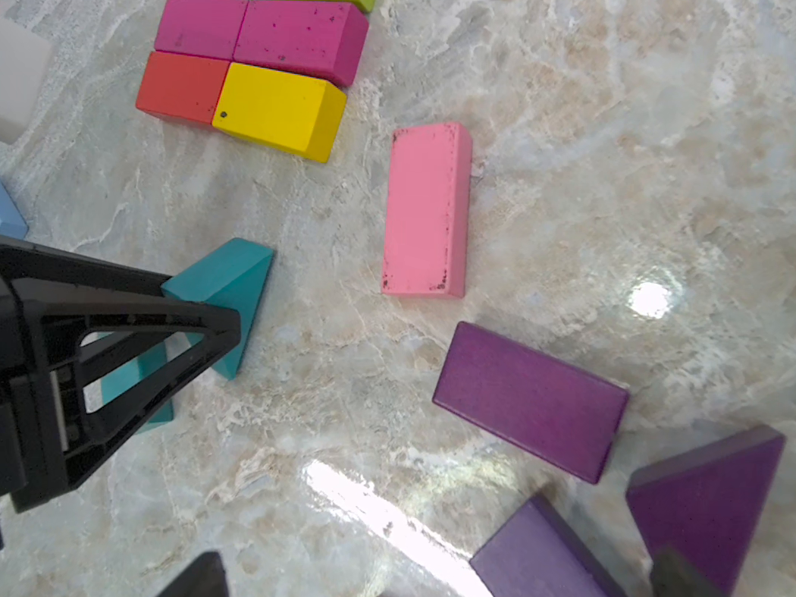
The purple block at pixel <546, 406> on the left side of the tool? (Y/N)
N
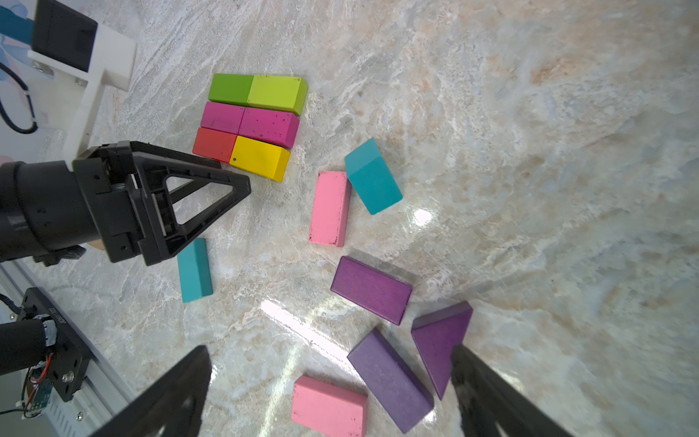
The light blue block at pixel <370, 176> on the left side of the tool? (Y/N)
N
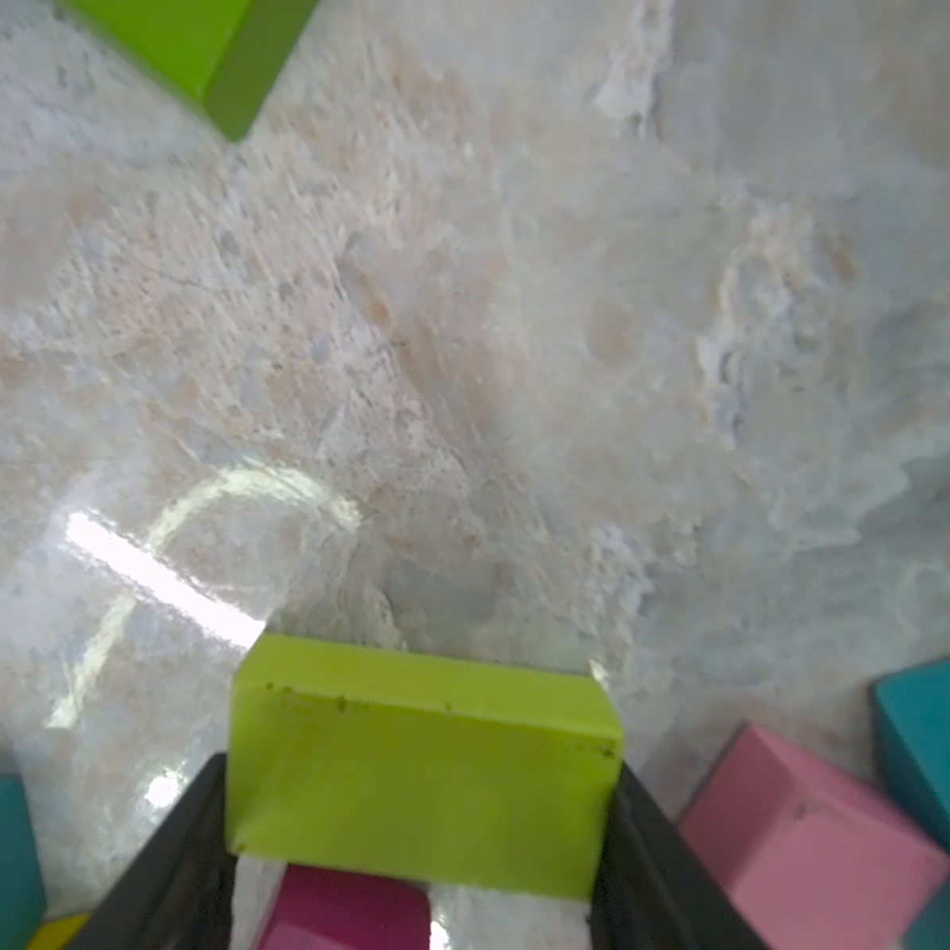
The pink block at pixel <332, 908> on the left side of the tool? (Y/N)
Y
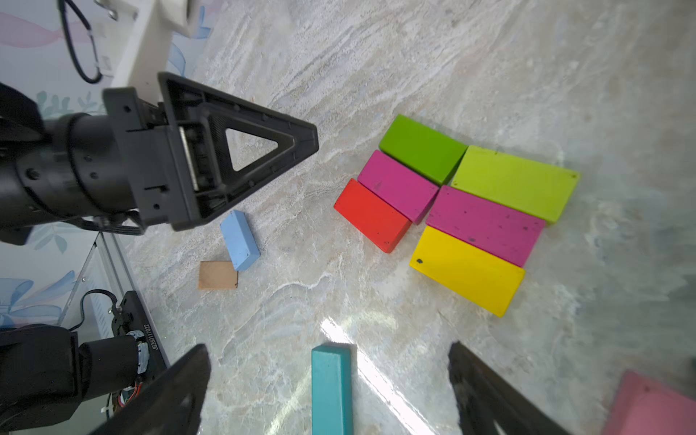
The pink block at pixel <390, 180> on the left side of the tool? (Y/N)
N
